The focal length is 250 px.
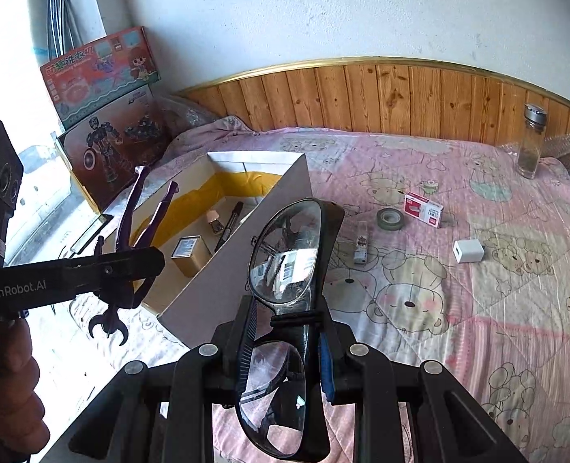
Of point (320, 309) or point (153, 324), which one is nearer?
point (320, 309)

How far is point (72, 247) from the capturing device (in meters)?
0.593

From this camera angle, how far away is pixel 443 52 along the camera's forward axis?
0.423 metres

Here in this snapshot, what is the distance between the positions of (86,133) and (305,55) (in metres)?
0.755

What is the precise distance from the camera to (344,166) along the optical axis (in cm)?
55.1

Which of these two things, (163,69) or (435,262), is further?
(163,69)

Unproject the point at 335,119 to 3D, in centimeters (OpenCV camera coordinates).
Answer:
(15.8, -34.6, 70.8)

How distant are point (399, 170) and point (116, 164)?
35.70 inches

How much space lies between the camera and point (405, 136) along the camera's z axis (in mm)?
620

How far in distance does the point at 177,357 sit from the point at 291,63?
0.781 meters

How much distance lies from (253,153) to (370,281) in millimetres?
280

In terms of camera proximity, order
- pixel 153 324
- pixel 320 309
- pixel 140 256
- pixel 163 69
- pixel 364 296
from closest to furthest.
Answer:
pixel 320 309 < pixel 140 256 < pixel 364 296 < pixel 153 324 < pixel 163 69

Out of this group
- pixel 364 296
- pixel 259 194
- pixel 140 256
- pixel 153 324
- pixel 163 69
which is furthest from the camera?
pixel 163 69

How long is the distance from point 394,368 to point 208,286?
0.202 meters

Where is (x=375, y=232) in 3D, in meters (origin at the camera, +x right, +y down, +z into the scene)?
(0.144, 0.001, 0.382)

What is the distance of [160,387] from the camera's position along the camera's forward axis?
0.062m

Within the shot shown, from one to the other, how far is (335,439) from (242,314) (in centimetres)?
19.9

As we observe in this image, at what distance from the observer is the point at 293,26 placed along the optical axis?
0.543 metres

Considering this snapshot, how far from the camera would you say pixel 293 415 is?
0.084 meters

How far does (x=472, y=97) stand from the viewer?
1.501ft

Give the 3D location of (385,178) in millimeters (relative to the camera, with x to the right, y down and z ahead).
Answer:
(210, -112, 486)

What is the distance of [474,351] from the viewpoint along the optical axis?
20.2 cm

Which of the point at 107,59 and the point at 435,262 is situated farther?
the point at 107,59
